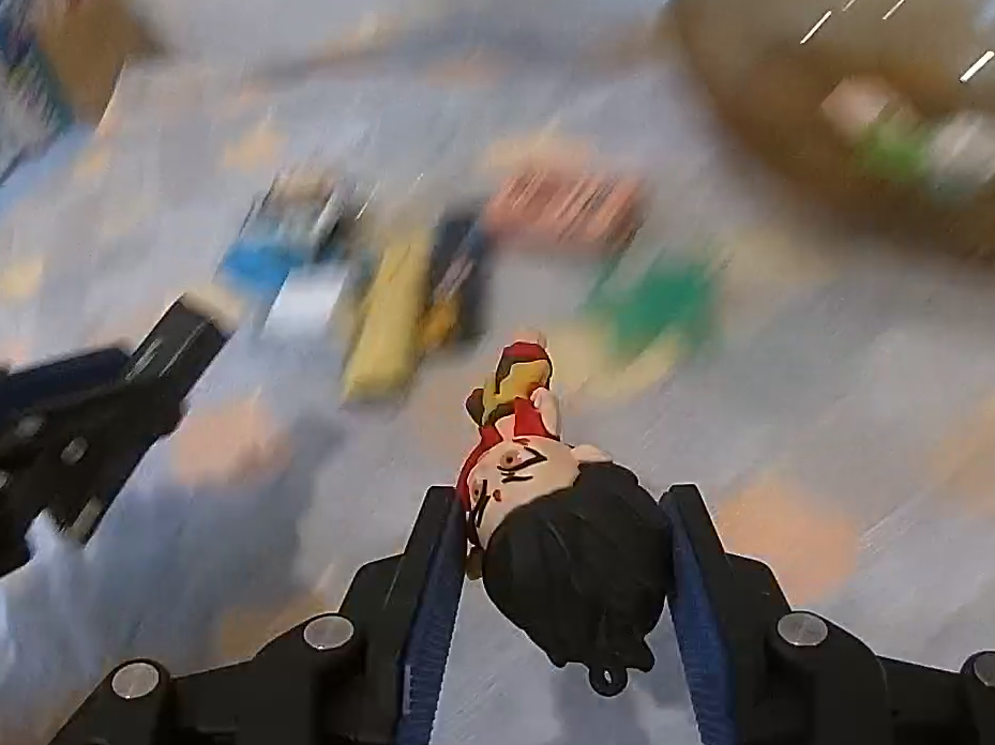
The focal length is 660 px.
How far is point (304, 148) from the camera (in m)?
0.36
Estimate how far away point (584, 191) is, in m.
0.28
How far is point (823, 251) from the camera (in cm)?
26.0
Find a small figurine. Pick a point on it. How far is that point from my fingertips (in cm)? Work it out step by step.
Where the fingertips would meet: at (559, 513), depth ≈ 12.9 cm
Small figurine: at (568, 536), depth ≈ 10.9 cm
Forward = object depth - fingertip depth = 10.9 - 12.9 = -2.0 cm
Right of the fingertips ≈ 0.1 cm
Down from the fingertips ≈ -0.2 cm
Total distance = √(forward² + right² + down²) = √((-2.0)² + 0.1² + (-0.2)²) = 2.0 cm
